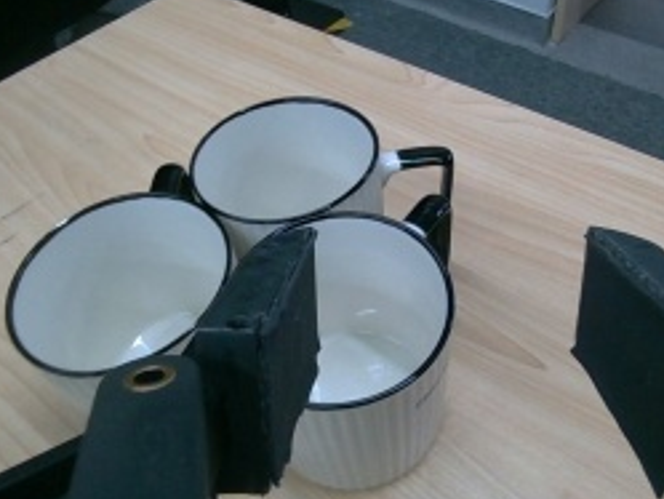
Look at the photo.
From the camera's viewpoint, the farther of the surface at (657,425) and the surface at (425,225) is the surface at (425,225).
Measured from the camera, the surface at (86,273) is 27.3cm away.
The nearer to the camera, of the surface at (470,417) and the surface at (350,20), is the surface at (470,417).
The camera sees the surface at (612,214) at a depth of 34.8cm.
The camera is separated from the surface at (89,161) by 43.6cm.
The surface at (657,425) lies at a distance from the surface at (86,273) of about 25.2cm.
